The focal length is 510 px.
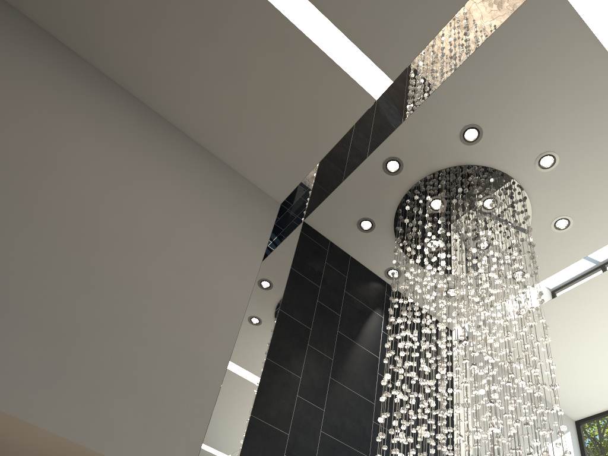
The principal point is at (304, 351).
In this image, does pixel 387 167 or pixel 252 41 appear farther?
pixel 387 167

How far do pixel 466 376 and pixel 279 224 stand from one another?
8.86 ft

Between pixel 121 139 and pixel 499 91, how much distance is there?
122 inches

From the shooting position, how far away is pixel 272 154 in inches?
191

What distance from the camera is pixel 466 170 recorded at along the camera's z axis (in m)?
4.63

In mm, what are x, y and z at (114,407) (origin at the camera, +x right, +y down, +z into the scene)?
(-1215, 363, 3279)

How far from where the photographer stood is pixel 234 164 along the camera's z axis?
16.4 ft

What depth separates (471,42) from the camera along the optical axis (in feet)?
12.6

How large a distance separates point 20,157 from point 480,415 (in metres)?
5.07

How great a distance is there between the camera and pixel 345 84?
167 inches

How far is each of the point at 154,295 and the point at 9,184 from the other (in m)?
1.19

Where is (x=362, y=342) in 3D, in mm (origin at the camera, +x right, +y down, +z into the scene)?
(585, -87, 5118)

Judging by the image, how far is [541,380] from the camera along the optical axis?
22.1ft

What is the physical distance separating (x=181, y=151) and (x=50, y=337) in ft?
7.64

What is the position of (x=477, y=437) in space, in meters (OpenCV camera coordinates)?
(1.02, 0.51, 3.03)

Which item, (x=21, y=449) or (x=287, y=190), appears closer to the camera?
(x=21, y=449)

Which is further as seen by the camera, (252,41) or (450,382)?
(450,382)

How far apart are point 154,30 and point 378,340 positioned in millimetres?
3385

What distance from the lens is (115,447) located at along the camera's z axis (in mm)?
3175

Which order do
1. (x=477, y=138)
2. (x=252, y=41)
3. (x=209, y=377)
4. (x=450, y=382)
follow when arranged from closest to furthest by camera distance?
(x=209, y=377) < (x=252, y=41) < (x=477, y=138) < (x=450, y=382)

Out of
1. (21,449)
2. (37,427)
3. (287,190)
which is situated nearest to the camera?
(37,427)

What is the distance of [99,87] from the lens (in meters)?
4.40

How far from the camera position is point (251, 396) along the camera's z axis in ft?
13.1
